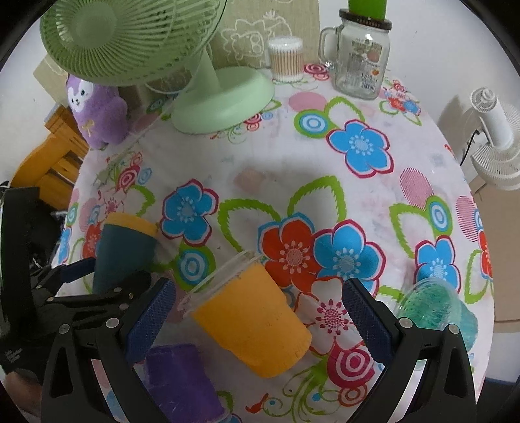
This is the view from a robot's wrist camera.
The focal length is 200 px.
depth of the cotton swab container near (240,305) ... 11.1 centimetres
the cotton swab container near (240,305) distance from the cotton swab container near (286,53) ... 32.7 centimetres
